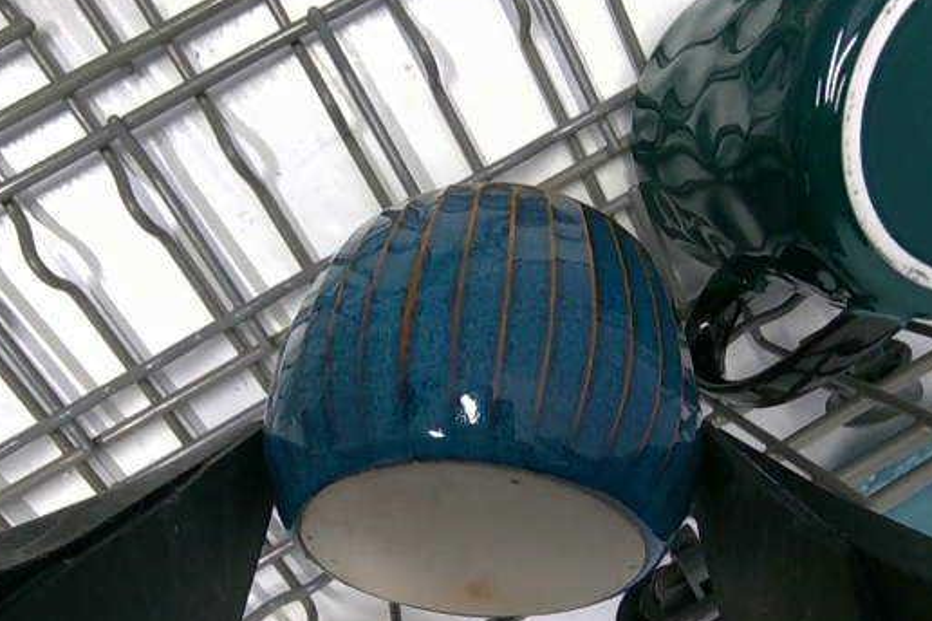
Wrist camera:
Operator: With x increasing to the right across the image, is the x-coordinate of the dark green mug at x=851, y=116 greater than that of the blue ribbed mug at x=483, y=419?
Robot: yes
Operator: Should I tell a person facing the camera to turn to their left from the dark green mug at x=851, y=116 to find the blue ribbed mug at x=483, y=419?
Robot: no
Operator: If you spun the picture half a turn, which of the dark green mug at x=851, y=116 or the blue ribbed mug at x=483, y=419 would sit lower in the frame?
Robot: the dark green mug
